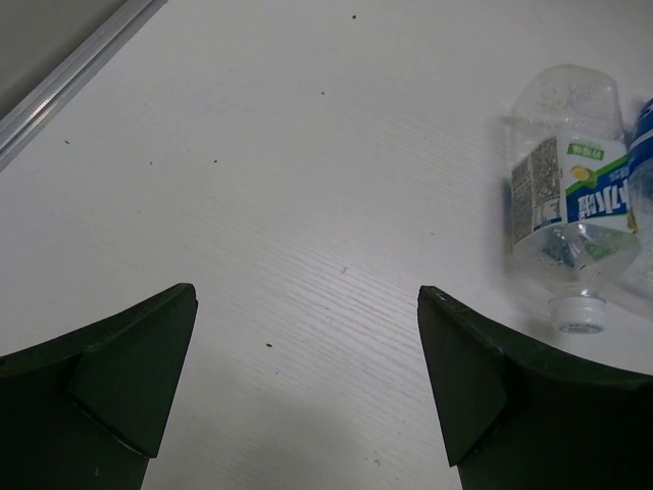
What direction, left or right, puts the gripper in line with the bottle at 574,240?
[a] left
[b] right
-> b
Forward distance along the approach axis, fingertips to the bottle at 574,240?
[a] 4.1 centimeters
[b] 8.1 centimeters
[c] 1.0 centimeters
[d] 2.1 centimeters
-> b
